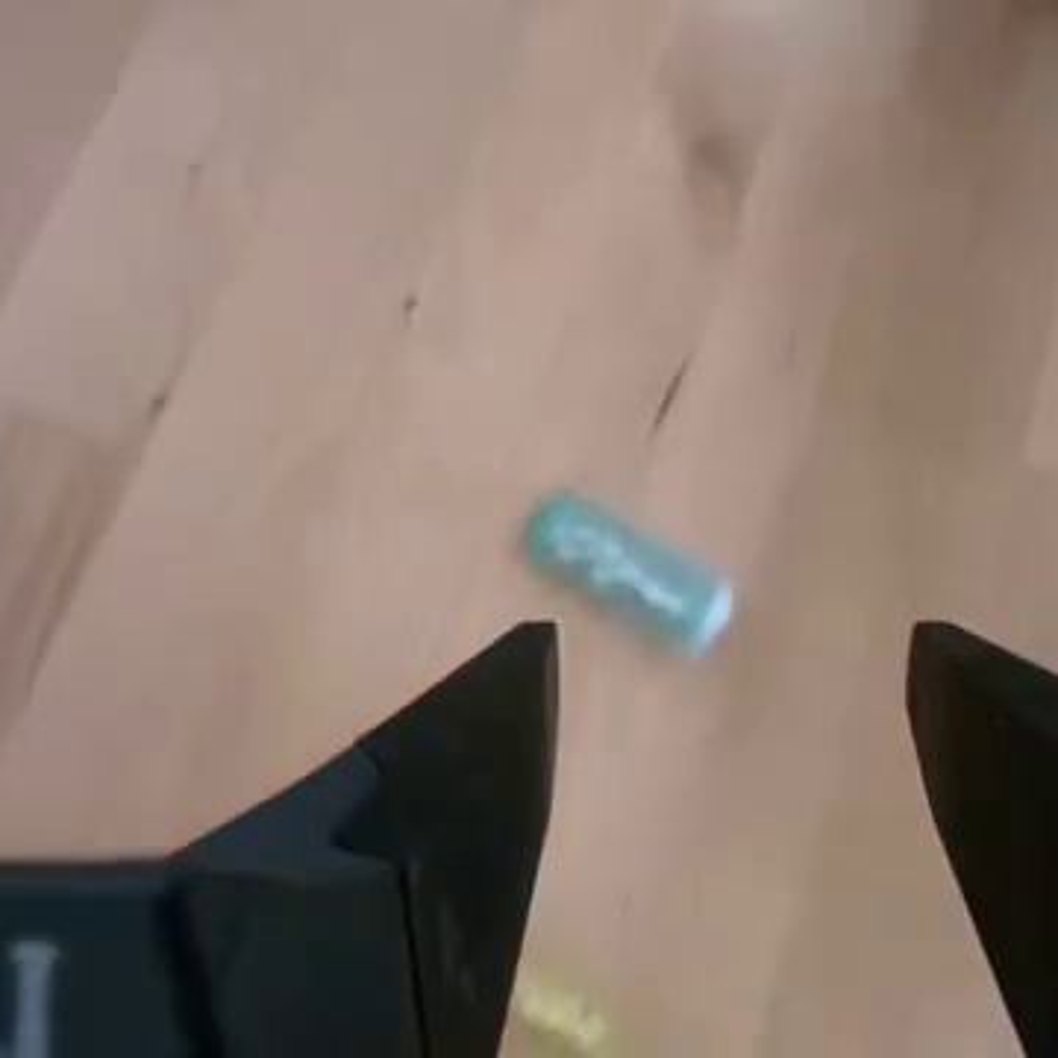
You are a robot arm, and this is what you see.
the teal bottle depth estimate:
11.5 in
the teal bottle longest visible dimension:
2.9 in
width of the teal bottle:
1.1 in
